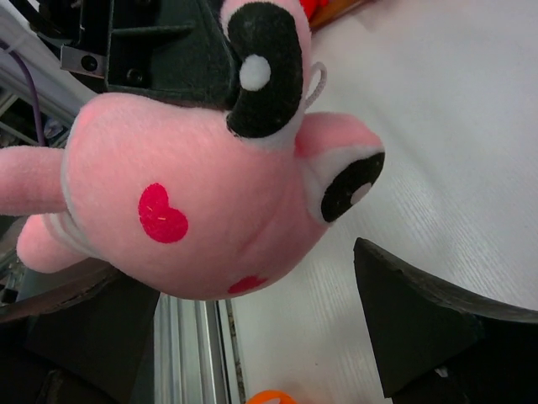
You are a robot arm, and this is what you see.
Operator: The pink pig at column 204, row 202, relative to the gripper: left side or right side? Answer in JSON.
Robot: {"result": "left"}
